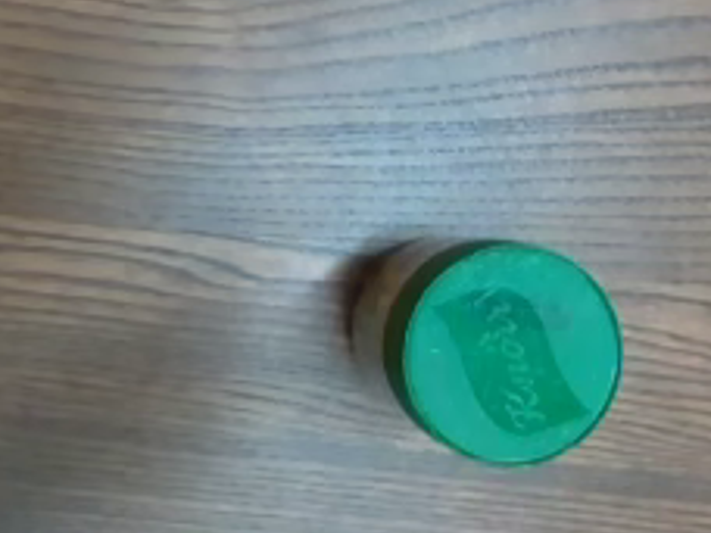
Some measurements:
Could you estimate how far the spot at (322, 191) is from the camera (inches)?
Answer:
14.7
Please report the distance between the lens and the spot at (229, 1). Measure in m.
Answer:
0.365
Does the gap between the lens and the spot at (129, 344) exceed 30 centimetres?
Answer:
Yes
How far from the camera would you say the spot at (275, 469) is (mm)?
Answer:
375
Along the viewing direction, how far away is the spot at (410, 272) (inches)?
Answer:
12.7
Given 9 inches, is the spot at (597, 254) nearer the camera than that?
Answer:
No
